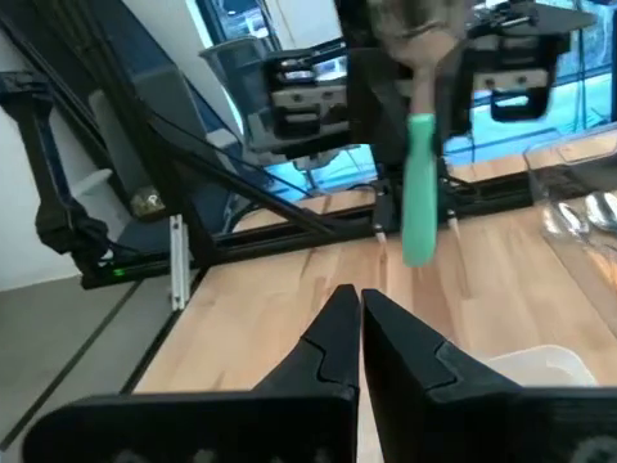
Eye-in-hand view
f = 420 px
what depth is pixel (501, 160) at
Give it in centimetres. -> Close to 69.6 centimetres.
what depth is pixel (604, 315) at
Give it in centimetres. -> Close to 38.1 centimetres.
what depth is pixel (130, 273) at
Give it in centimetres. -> Close to 80.3 centimetres.
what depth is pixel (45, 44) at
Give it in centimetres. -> Close to 253.1 centimetres.
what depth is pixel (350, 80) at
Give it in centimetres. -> Close to 24.7 centimetres.
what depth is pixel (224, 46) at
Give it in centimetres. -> Close to 208.0 centimetres.
